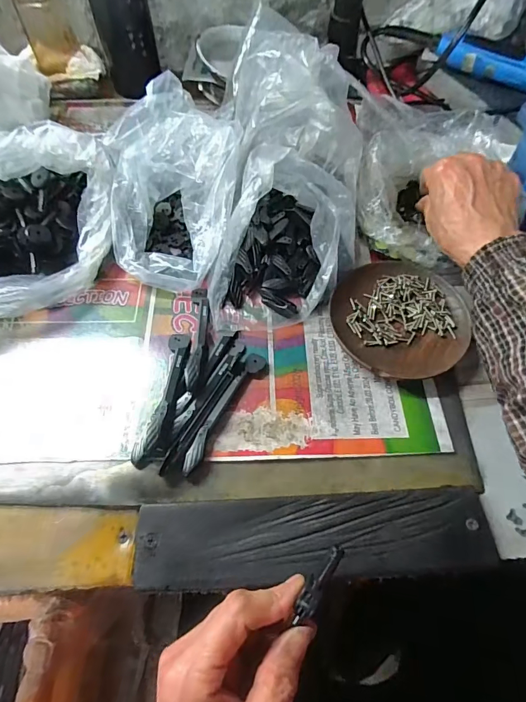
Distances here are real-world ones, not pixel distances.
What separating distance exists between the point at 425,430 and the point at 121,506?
225 millimetres

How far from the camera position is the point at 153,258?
35.0 centimetres

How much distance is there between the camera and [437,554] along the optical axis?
9.74 inches

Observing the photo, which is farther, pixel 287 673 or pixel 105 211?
pixel 105 211

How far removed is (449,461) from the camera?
0.919 feet

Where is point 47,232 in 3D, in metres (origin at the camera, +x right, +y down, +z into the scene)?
(-0.192, -0.106, 0.345)

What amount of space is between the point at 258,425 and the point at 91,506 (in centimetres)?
12.6

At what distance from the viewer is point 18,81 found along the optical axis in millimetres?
420

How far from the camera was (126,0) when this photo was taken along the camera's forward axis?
1.419 ft

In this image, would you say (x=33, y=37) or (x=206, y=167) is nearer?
(x=206, y=167)

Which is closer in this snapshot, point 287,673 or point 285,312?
point 287,673

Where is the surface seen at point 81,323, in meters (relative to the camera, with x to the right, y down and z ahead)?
(-0.160, -0.024, 0.339)

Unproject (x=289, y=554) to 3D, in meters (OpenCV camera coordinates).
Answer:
(0.017, 0.129, 0.245)

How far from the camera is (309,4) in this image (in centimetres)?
49.7

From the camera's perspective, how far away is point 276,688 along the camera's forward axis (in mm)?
193

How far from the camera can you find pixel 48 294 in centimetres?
32.8

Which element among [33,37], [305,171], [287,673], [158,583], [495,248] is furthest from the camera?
[33,37]

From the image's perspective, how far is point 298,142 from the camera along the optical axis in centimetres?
34.1

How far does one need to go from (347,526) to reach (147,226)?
305 millimetres

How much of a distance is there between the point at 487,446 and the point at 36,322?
1.246ft

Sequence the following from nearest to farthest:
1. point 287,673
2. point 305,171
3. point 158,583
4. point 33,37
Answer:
point 287,673 → point 158,583 → point 305,171 → point 33,37

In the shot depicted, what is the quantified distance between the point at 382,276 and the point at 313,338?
0.294 ft

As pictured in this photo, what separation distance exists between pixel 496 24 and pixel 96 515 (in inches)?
27.13
